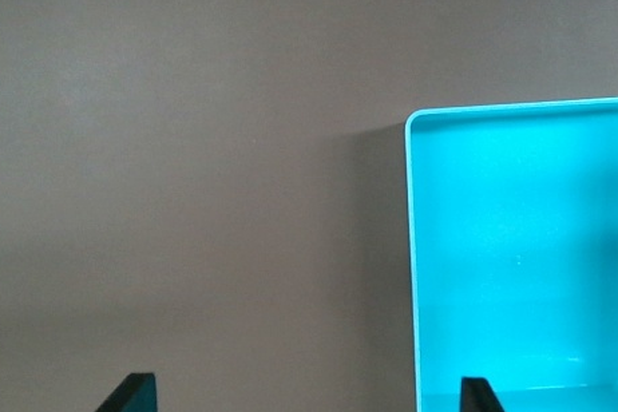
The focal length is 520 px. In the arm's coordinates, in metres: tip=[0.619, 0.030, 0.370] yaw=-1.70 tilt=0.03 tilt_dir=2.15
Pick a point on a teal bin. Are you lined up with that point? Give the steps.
Teal bin: pixel (553, 210)
Spot straight below the gripper: (342, 208)
Offset right in the image ≈ 0.214 m
Offset up in the image ≈ -0.004 m
Image right, in the arm's axes = (cos(yaw), sin(yaw)) = (cos(-1.70), sin(-1.70)) = (-0.129, -0.992)
Image up, in the arm's axes = (-sin(yaw), cos(yaw)) = (0.992, -0.129)
Move = offset right · image right + offset up · image up = 0.214 · (-0.129, -0.992) + (-0.004) · (0.992, -0.129) = (-0.032, -0.212) m
Target = tip + move = (0.619, 0.030) + (-0.032, -0.212) = (0.587, -0.182) m
Distance to move = √((-0.032)² + (-0.212)²) = 0.214 m
Lined up (within 0.02 m)? 0.214 ≥ 0.02, so no
